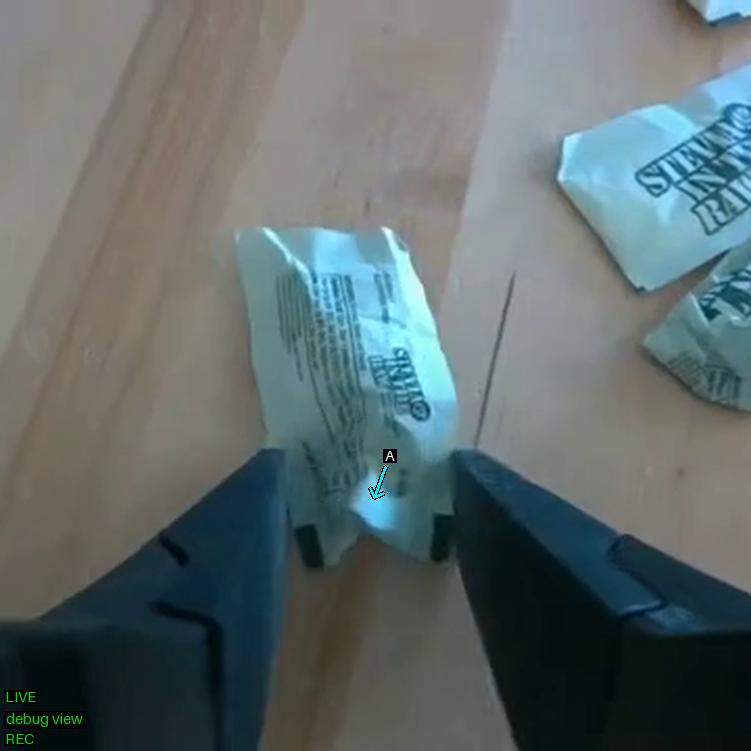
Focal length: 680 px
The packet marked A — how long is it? 2.1 inches
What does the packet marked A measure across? 1.2 inches
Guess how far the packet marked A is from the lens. 4.0 inches
